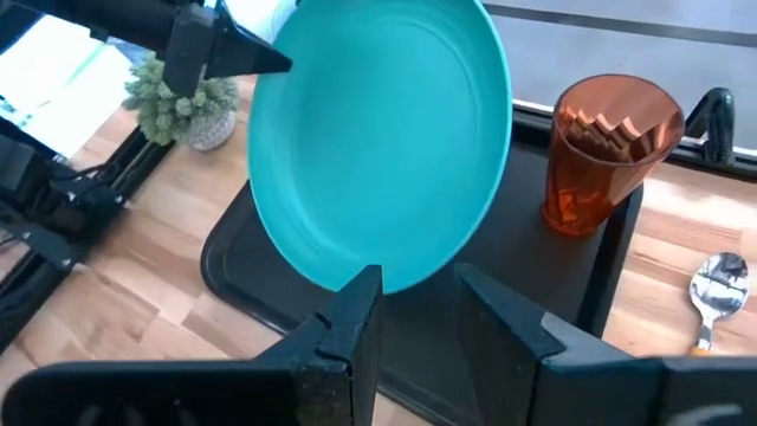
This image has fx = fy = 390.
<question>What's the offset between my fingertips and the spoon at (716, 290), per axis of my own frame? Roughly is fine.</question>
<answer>That's 12 inches right, 5 inches down and 8 inches forward.</answer>
